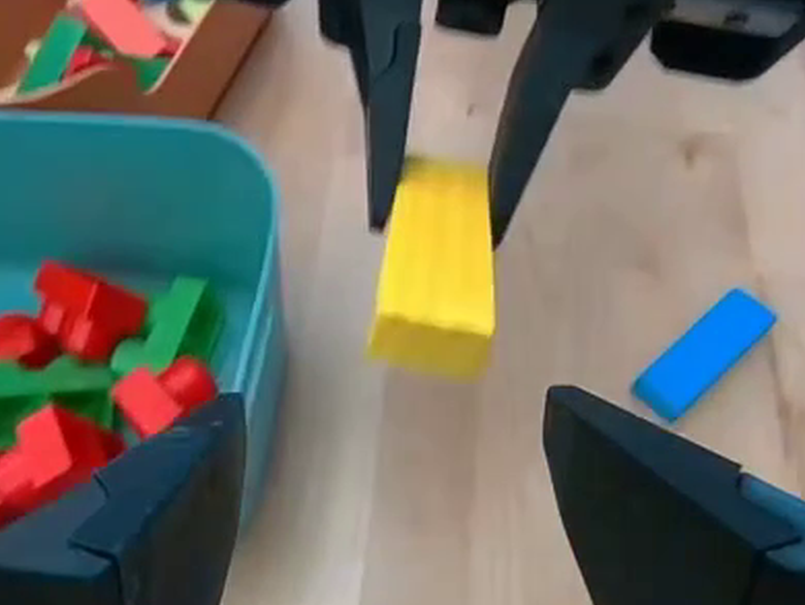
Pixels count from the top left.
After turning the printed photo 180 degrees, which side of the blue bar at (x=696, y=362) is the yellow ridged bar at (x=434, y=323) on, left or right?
right
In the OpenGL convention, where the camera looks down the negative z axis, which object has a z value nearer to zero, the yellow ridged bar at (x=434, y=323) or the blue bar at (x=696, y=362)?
the yellow ridged bar
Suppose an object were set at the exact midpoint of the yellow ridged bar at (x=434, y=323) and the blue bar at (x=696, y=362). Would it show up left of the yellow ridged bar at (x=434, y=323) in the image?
no
